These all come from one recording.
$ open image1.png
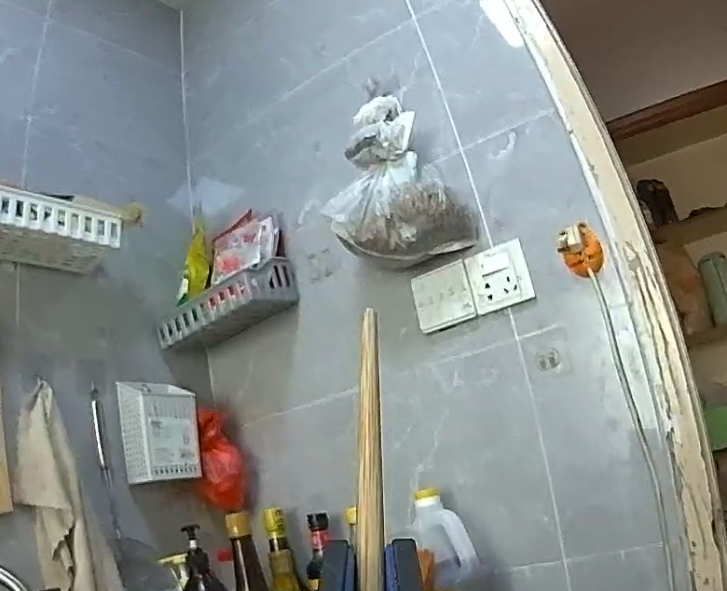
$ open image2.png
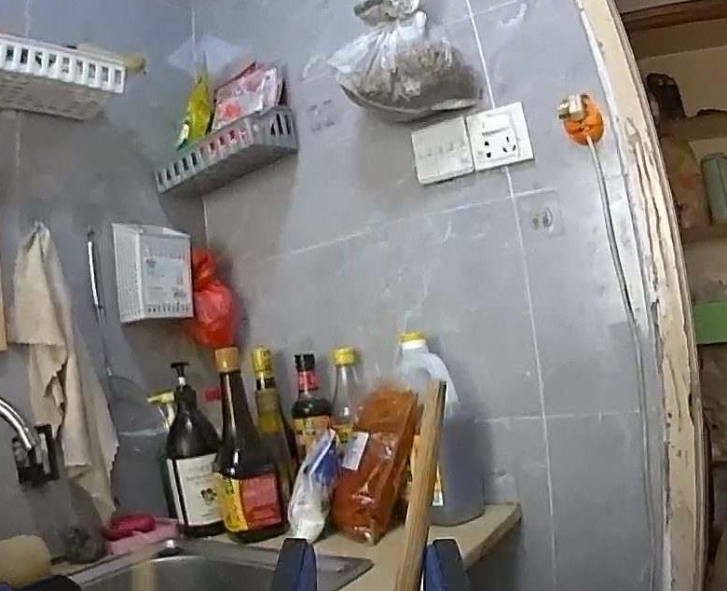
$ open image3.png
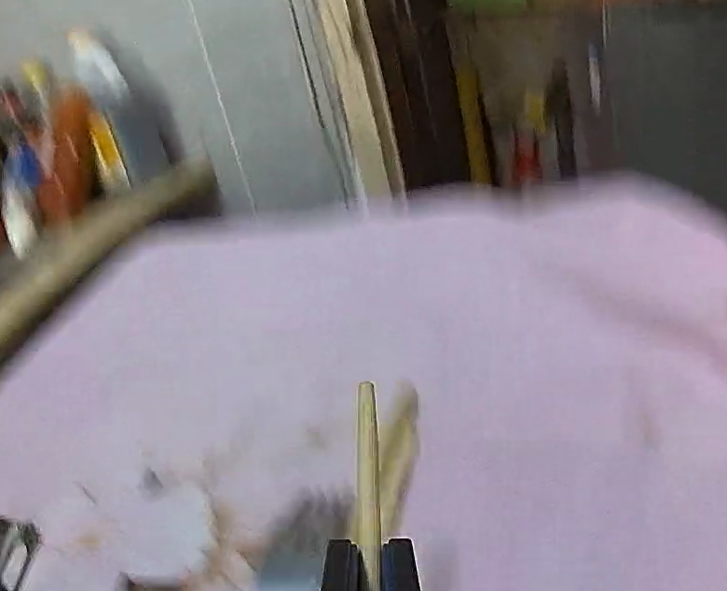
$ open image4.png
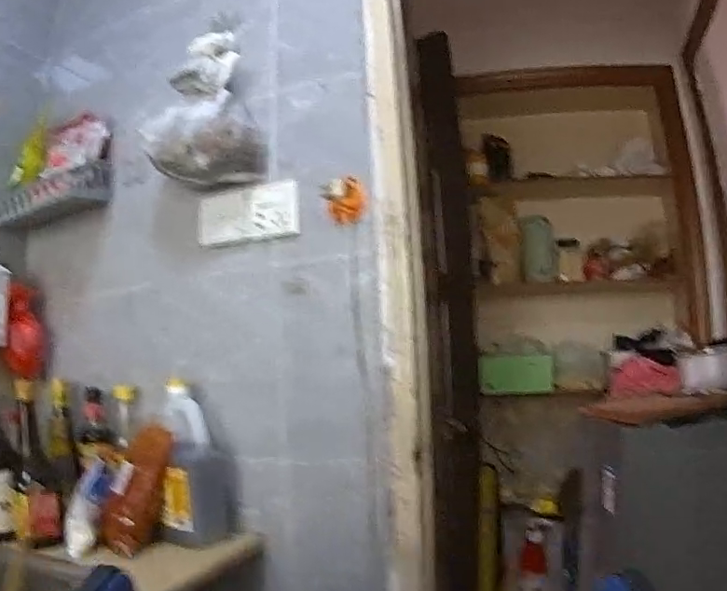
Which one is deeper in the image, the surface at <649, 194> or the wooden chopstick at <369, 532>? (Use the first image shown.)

surface at <649, 194>

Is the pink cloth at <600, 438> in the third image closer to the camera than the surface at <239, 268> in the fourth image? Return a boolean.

true

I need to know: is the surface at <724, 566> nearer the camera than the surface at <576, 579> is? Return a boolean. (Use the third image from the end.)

false

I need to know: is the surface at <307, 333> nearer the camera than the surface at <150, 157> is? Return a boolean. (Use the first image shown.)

true

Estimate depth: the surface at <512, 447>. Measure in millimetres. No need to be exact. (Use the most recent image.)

1996

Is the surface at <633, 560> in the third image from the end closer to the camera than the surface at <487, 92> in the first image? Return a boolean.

true

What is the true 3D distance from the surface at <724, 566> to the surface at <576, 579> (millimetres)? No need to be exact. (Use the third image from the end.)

1045

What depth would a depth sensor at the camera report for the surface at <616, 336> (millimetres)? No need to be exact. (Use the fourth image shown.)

1938

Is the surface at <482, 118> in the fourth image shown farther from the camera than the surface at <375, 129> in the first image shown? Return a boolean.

true

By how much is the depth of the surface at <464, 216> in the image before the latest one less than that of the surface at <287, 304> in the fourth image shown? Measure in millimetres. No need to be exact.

477

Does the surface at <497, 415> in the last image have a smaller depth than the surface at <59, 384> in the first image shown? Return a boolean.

false

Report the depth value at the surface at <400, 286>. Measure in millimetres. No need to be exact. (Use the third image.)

334

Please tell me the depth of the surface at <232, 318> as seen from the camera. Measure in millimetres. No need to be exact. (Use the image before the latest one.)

348

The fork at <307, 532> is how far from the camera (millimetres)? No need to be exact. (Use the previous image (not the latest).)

197

